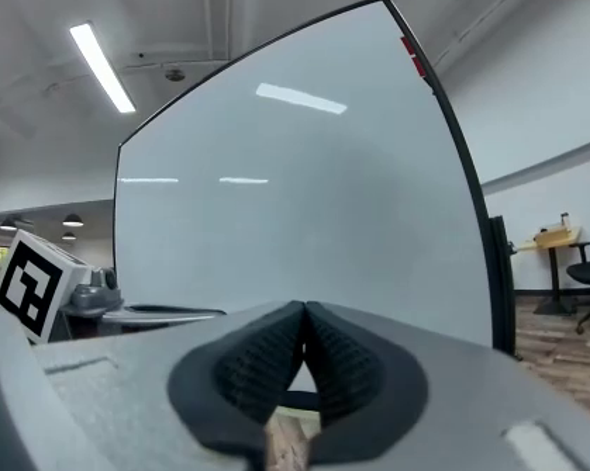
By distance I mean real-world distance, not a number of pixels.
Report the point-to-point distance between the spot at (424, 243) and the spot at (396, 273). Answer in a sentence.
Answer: That's roughly 2.7 inches.
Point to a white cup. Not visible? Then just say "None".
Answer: None
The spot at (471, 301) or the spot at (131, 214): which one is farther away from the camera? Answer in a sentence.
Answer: The spot at (131, 214) is further.
